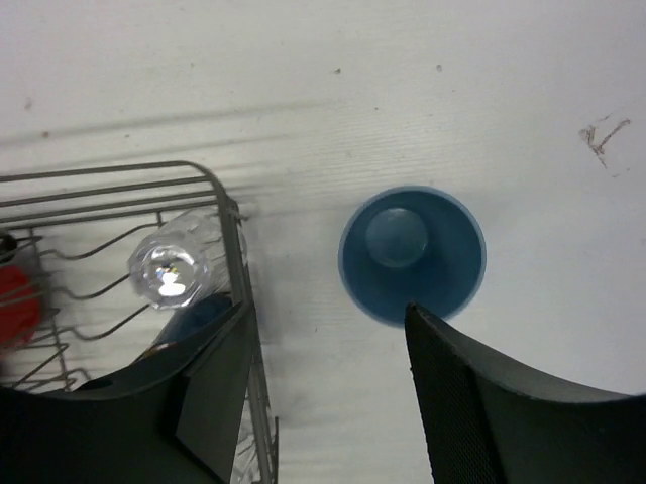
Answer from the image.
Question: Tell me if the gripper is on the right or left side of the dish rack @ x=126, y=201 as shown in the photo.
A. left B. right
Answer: B

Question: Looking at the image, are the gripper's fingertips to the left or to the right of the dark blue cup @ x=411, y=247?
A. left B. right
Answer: A

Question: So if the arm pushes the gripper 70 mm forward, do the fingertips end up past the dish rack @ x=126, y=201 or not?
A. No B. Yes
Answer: A

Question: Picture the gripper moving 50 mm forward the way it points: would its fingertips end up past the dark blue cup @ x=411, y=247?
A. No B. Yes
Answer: A

